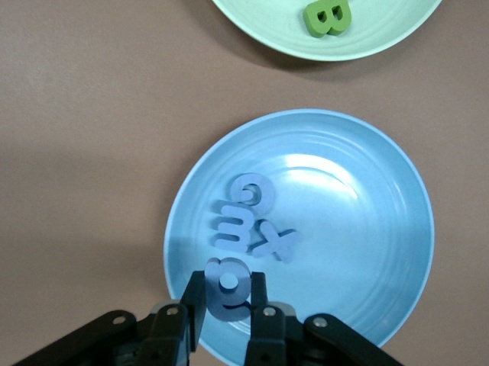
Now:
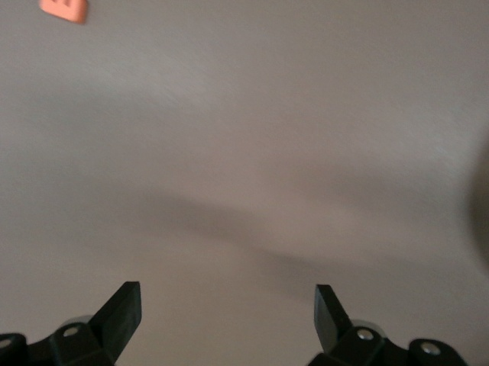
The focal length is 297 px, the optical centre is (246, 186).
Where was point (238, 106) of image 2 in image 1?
out of view
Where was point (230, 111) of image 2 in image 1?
out of view
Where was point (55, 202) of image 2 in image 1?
out of view
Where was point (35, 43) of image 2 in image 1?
out of view
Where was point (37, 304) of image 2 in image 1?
out of view
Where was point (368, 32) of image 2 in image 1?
out of view
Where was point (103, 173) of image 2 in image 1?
out of view
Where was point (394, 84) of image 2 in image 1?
out of view
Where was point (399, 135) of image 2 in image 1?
out of view
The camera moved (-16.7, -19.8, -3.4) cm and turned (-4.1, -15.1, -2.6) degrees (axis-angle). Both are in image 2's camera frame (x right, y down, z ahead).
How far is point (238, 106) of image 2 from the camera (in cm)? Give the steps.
In image 1: out of view, so can't triangulate
Estimated depth ≈ 23.4 cm
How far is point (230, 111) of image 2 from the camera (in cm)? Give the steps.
In image 1: out of view, so can't triangulate
Estimated depth ≈ 23.5 cm
